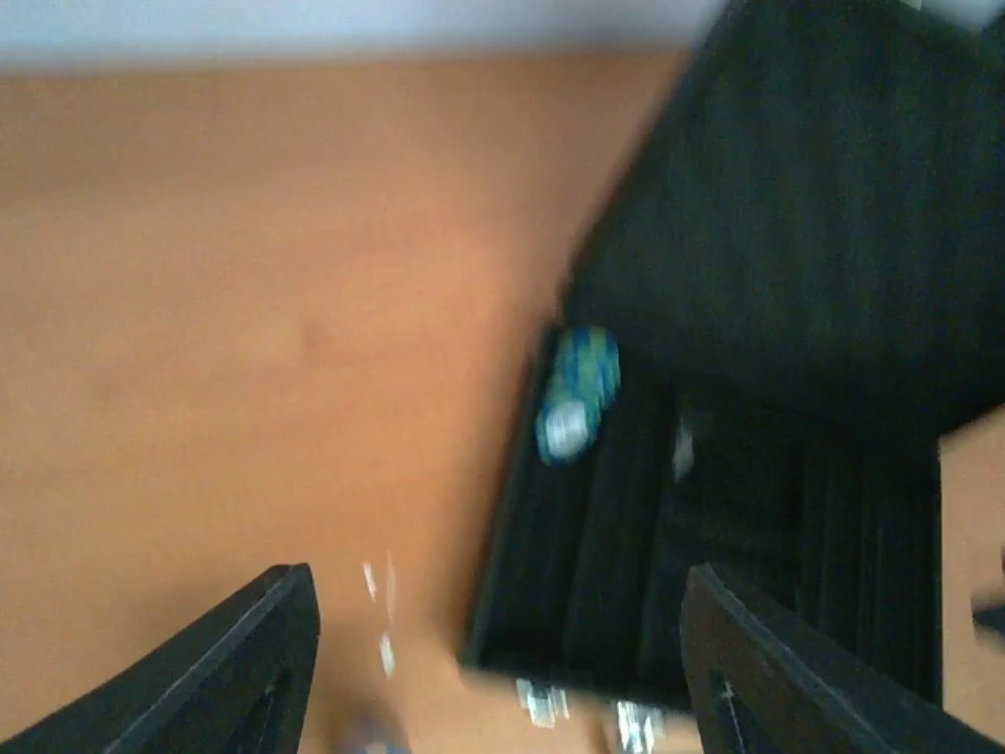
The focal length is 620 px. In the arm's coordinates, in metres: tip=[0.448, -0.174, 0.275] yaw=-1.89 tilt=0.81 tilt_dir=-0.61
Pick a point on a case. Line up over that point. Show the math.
Case: at (790, 263)
Where the gripper would land: (364, 594)
Gap right in the picture ≈ 0.194 m
Gap up in the picture ≈ 0.161 m
Picture right, in the arm's axes = (cos(yaw), sin(yaw)) = (cos(-1.89), sin(-1.89)) = (-0.314, -0.949)
Picture up, in the arm's axes = (-sin(yaw), cos(yaw)) = (0.949, -0.314)
Move = gap right · picture right + gap up · picture up = 0.194 · (-0.314, -0.949) + 0.161 · (0.949, -0.314) = (0.092, -0.235) m
Target = tip + move = (0.448, -0.174) + (0.092, -0.235) = (0.540, -0.409) m
Length of the move = √(0.092² + (-0.235)²) = 0.252 m
Lined up already (within 0.02 m)? 0.252 ≥ 0.02, so no
